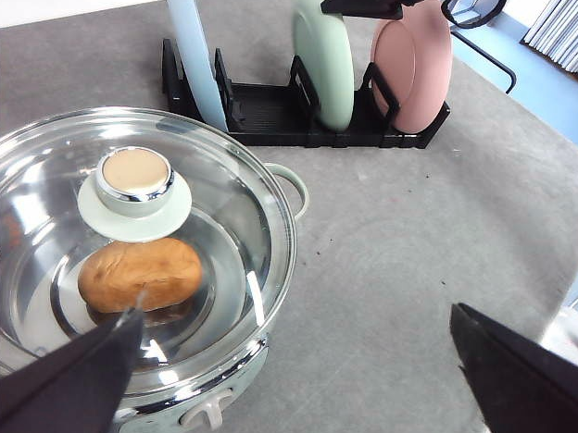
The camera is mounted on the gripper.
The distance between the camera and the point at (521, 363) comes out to 8.9 cm.
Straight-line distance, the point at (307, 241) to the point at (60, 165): 27.8 cm.
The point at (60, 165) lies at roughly 35.3 cm from the camera.
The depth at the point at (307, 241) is 52.1 cm.
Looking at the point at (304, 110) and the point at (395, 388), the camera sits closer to the point at (395, 388).
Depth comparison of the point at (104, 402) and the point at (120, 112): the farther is the point at (120, 112).
